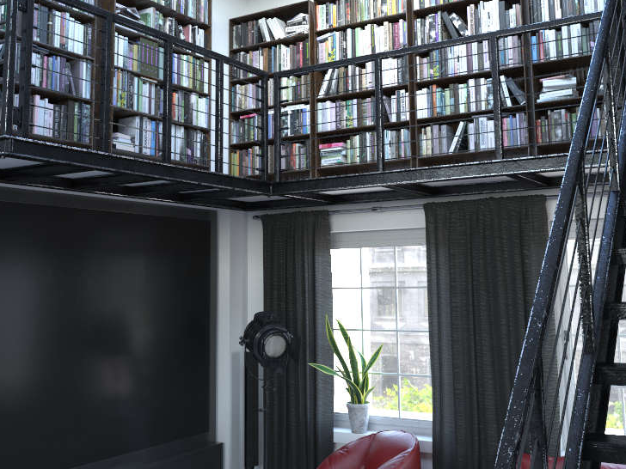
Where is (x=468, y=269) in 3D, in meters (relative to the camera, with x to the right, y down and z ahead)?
(1.14, 0.25, 5.60)

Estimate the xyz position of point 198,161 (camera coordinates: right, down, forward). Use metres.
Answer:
(-0.90, -0.57, 5.94)

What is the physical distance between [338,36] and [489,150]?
166 centimetres

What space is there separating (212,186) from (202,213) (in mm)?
1500

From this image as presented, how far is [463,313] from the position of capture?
5657mm

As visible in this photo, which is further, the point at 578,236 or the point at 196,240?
the point at 196,240

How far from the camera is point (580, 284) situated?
2237mm

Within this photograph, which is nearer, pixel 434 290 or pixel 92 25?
pixel 92 25

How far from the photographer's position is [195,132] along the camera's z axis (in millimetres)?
5932

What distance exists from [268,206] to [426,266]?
4.96 feet

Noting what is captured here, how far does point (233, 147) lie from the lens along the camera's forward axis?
22.0ft

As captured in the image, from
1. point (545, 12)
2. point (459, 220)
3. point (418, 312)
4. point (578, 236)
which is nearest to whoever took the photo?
point (578, 236)

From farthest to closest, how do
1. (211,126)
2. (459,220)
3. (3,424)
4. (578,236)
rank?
(211,126) → (459,220) → (3,424) → (578,236)

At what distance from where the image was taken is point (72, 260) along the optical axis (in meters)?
5.36

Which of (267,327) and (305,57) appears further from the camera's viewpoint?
(305,57)

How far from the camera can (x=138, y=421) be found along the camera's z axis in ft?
19.2

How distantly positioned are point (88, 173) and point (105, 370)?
1509 mm

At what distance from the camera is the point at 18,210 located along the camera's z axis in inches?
197

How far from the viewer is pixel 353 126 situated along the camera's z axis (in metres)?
6.02

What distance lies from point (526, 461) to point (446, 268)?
1.47m

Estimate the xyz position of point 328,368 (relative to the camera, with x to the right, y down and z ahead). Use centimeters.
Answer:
(12, 104, 609)

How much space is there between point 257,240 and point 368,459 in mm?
2163

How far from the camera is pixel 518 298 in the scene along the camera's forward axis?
538cm
